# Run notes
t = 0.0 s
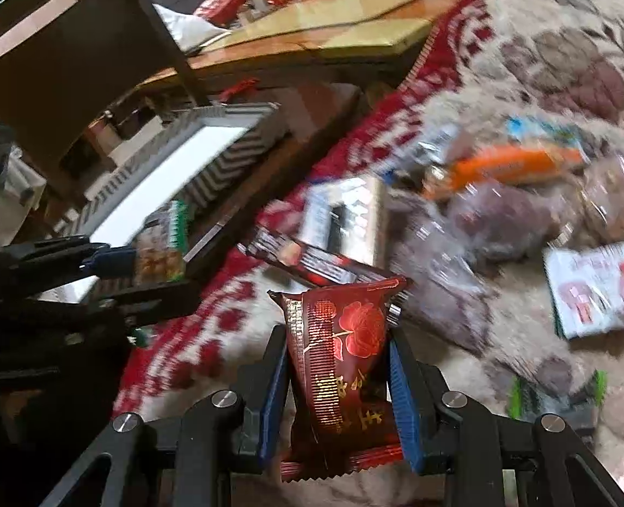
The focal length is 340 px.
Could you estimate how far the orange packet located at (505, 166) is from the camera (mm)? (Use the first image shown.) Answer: 193
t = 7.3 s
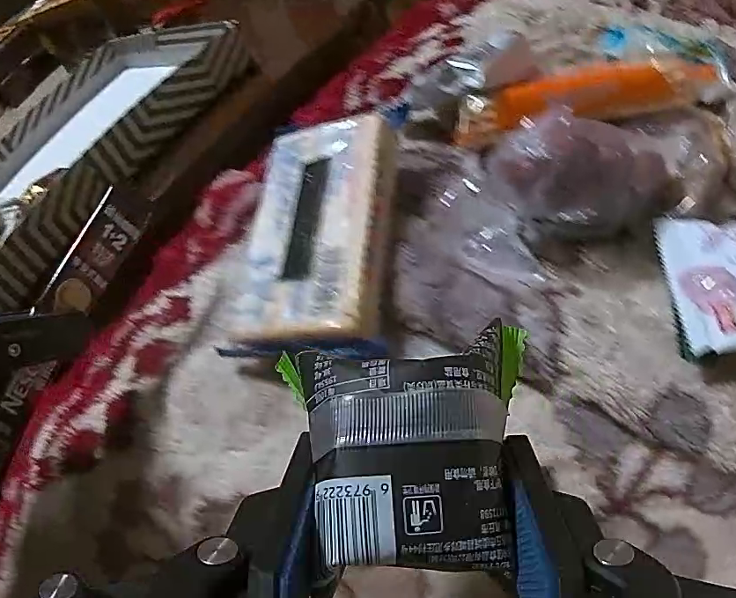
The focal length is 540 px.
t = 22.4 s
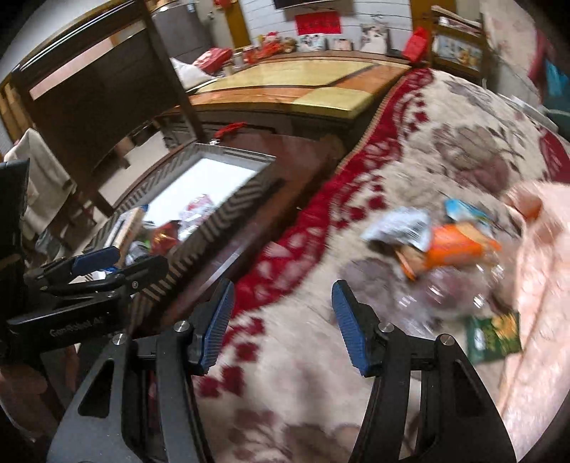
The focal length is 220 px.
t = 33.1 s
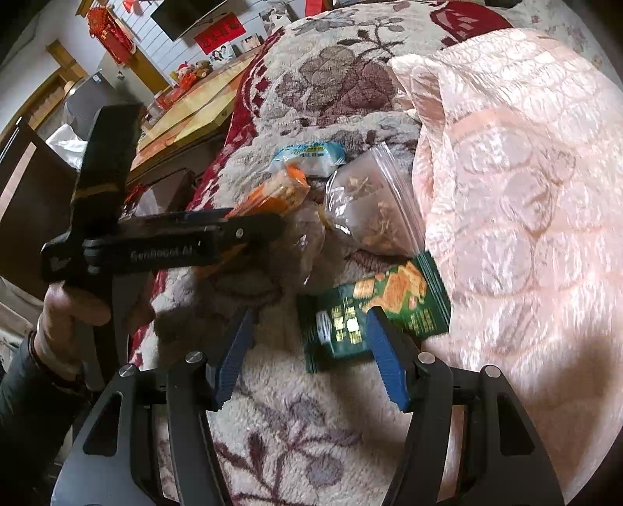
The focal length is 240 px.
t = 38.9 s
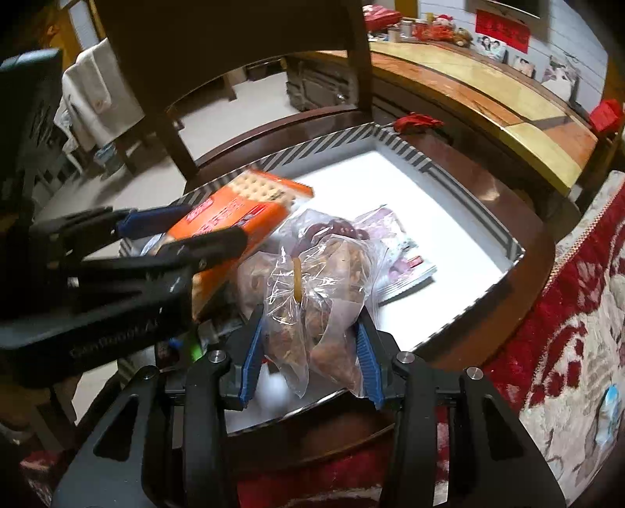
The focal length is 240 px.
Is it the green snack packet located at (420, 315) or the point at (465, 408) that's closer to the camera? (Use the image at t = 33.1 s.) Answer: point at (465, 408)
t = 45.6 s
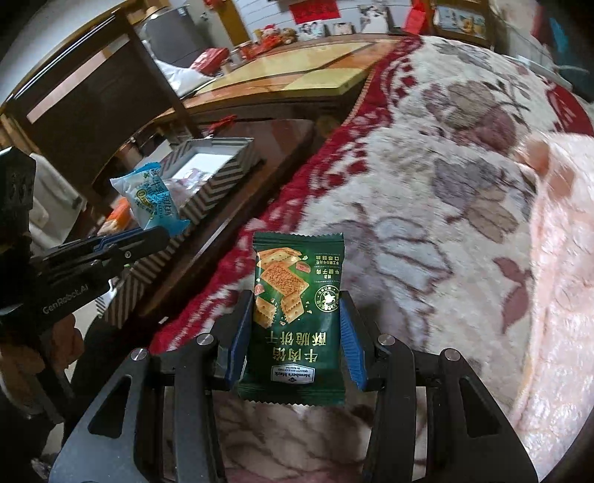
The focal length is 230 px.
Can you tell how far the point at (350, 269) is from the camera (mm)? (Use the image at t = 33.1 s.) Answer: 168
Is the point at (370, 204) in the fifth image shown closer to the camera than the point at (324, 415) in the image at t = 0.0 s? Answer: no
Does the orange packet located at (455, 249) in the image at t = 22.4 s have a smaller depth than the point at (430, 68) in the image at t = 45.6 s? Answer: yes
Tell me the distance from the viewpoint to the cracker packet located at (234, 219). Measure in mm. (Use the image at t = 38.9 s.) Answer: 150
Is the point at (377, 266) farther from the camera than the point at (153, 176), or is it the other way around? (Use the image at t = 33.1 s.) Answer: point at (153, 176)
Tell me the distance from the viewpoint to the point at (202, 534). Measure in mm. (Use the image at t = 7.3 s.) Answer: 180
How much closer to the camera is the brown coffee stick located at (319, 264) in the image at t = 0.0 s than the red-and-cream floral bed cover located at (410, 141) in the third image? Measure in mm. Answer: 143
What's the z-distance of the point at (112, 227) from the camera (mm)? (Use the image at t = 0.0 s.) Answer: 410
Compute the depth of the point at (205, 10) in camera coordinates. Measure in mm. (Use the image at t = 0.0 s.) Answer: 1318
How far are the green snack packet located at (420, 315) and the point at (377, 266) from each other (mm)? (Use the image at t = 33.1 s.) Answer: 51
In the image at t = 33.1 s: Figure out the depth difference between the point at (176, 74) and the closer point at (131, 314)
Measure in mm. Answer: 1468
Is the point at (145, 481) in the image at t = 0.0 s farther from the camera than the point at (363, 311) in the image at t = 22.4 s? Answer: no
